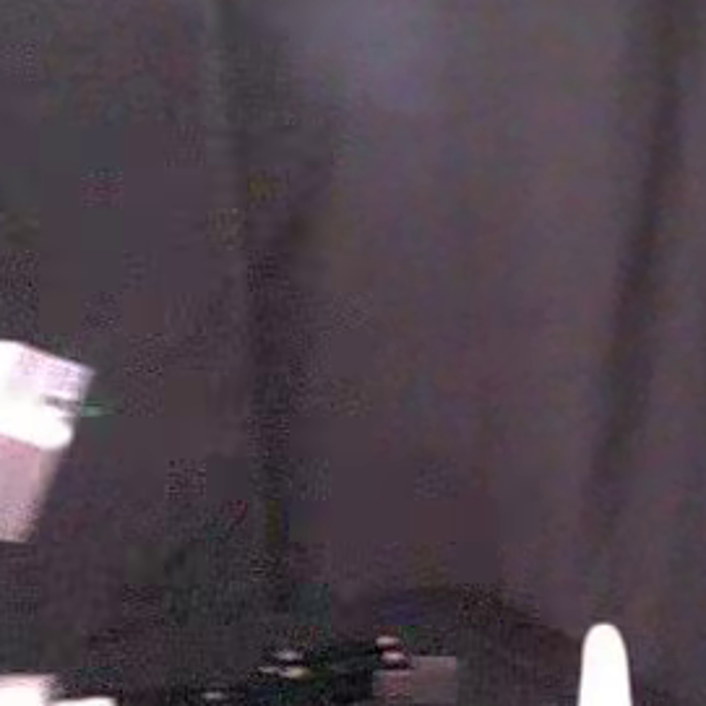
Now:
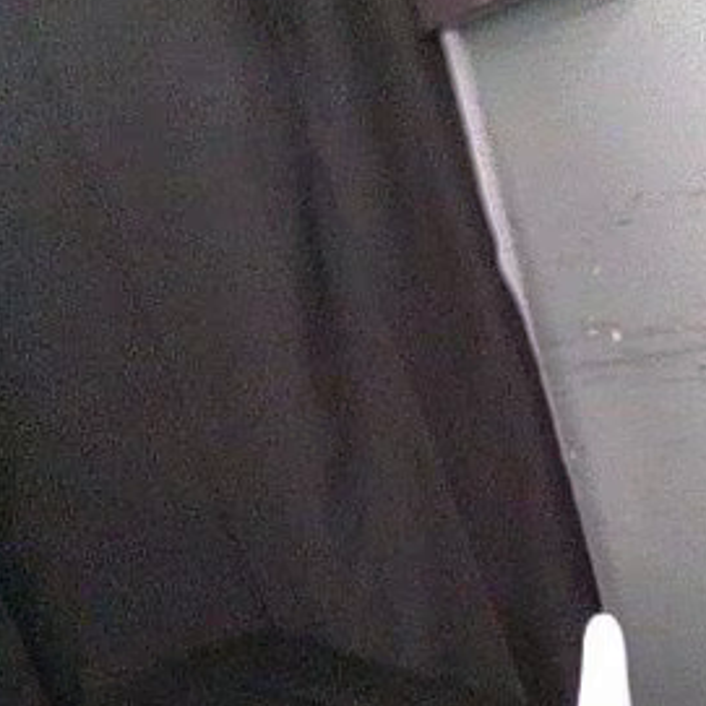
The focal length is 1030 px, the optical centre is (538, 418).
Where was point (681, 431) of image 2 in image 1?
out of view
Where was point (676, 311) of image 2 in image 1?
out of view
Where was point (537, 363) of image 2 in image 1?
out of view
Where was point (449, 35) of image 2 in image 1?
out of view
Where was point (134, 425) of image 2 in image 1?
[430, 350]
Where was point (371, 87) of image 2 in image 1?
out of view
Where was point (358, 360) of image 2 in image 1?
[662, 346]
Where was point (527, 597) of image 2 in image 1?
out of view
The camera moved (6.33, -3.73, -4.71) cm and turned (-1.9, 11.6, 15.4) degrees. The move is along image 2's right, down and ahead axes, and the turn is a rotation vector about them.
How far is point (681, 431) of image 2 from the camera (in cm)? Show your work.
Match in image 1: out of view, so can't triangulate
Estimated depth ≈ 89.3 cm
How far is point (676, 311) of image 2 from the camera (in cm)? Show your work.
Match in image 1: out of view, so can't triangulate
Estimated depth ≈ 84.3 cm
